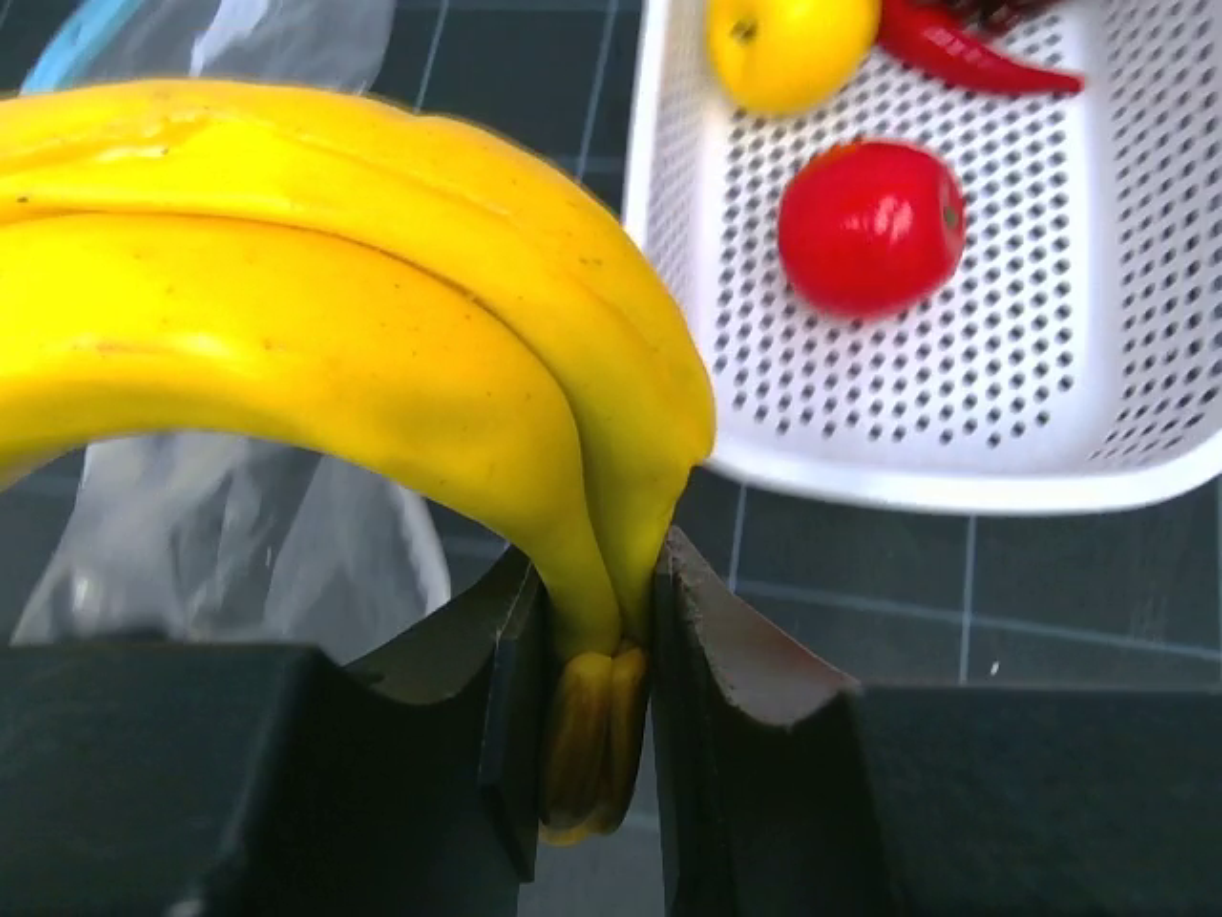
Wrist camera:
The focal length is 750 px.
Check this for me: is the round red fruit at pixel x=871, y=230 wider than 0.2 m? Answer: No.
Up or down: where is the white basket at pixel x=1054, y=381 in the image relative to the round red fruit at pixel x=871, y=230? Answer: down
